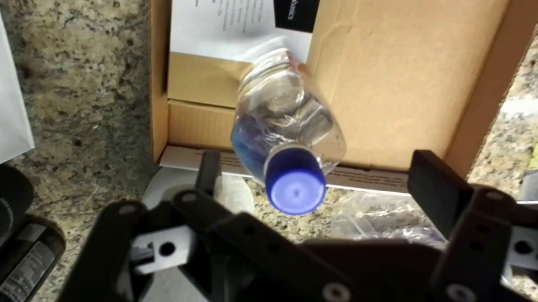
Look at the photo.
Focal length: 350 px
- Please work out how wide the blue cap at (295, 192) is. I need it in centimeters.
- approx. 2.9cm
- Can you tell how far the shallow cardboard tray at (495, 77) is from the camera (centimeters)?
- approx. 33.4cm
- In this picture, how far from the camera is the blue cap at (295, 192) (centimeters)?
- approx. 17.1cm
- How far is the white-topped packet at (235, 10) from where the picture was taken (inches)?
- approx. 12.1in
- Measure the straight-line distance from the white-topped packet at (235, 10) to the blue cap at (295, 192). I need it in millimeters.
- approx. 196mm
